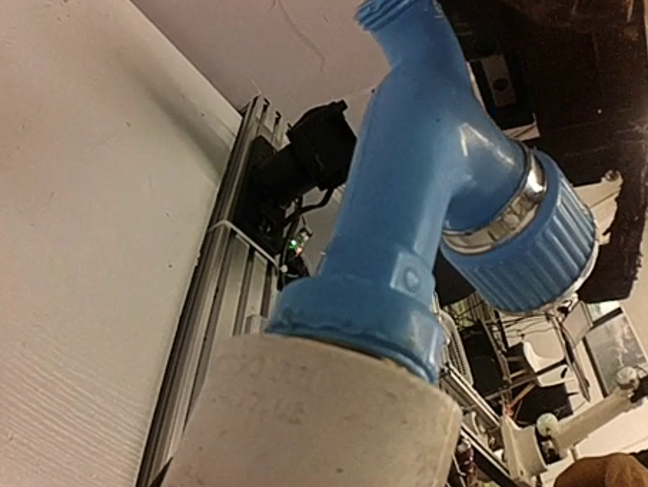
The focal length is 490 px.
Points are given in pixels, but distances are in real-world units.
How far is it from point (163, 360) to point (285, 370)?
0.33 metres

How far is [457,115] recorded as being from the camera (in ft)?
0.30

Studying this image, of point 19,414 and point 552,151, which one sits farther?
point 19,414

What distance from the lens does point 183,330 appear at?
394mm

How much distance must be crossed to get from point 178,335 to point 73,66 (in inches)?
11.41

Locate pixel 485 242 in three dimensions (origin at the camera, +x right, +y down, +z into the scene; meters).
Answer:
(0.040, 0.000, 0.115)

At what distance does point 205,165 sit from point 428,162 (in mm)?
503

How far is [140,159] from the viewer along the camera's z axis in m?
0.46

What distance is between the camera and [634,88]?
0.14 m

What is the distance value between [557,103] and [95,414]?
0.32 m

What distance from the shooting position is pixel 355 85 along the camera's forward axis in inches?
28.10

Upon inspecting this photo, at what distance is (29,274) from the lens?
11.46 inches

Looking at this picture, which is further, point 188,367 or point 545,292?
point 188,367

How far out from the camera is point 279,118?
73.8 centimetres

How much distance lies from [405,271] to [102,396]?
297 mm

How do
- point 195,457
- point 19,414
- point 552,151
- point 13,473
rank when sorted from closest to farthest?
point 195,457 < point 552,151 < point 13,473 < point 19,414

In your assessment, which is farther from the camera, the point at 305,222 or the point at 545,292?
the point at 305,222

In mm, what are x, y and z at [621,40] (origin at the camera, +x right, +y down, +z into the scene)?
(98, -64, 129)

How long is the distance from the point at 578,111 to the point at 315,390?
0.14 meters

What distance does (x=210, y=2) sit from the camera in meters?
0.61

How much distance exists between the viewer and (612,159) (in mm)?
146

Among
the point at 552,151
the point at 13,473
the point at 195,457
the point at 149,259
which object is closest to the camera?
the point at 195,457

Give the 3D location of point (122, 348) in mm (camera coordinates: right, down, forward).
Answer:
(-148, 79, 333)
